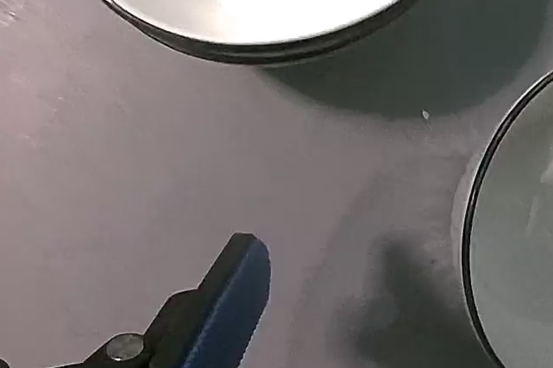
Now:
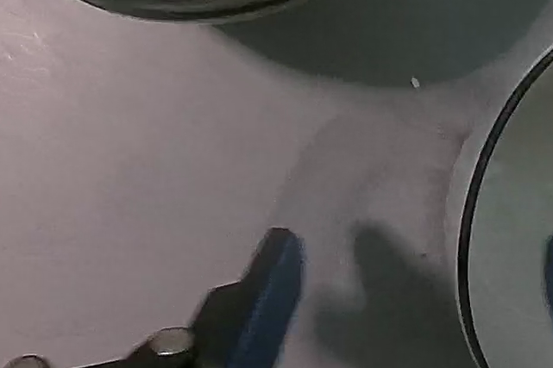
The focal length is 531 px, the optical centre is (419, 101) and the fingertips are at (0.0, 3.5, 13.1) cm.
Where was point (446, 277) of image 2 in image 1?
[454, 283]
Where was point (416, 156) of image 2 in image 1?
[424, 177]
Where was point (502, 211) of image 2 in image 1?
[497, 225]
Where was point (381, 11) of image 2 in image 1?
[395, 54]
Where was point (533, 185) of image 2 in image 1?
[524, 202]
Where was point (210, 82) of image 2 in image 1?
[256, 116]
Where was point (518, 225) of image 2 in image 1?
[512, 237]
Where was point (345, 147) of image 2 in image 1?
[364, 171]
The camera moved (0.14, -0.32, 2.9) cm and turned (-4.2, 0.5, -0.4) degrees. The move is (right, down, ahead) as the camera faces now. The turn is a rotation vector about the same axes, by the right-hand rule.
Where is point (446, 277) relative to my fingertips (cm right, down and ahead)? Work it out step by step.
In image 1: (454, 283)
Lens distortion: small
Without the rotation = (454, 283) rotated by (4.2, -0.5, 0.4) degrees = (448, 241)
Parallax in y = 241 − 277 = -36 px
Pixels from centre = 241 − 101 = 140 px
Depth = (focal length × move down − pixels from centre × move ahead) / parallax = (531 × (-0.32) − 140 × 2.9) / (-36) = (-169.92 − 406) / (-36) = -575.92 / (-36) = 16.0 cm
Right of the camera ≈ 0.8 cm
Down from the camera ≈ 5.6 cm
From the fingertips = (right, down, depth) − fingertips = (0.8, 5.6, 16.0) − (0.0, 3.5, 13.1) = (0.8, 2.1, 2.9) cm
Is that point where the fingertips would close? no
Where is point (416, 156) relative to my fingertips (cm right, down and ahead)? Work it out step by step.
In image 1: (424, 177)
Lens distortion: small
Without the rotation = (424, 177) rotated by (4.2, -0.5, 0.4) degrees = (419, 138)
Parallax in y = 138 − 156 = -18 px
Pixels from centre = 138 − 101 = 37 px
Depth = (focal length × move down − pixels from centre × move ahead) / parallax = (531 × (-0.32) − 37 × 2.9) / (-18) = (-169.92 − 107.3) / (-18) = -277.22 / (-18) = 15.4 cm
Right of the camera = (x − centre x) × depth / focal length = (416 − 419) × 15.4 / 531 = -0.1 cm
Down from the camera = (y − centre y) × depth / focal length = (156 − 101) × 15.4 / 531 = 1.6 cm
From the fingertips = (right, down, depth) − fingertips = (-0.1, 1.6, 15.4) − (0.0, 3.5, 13.1) = (-0.1, -1.9, 2.3) cm
Is that point where the fingertips would close? no
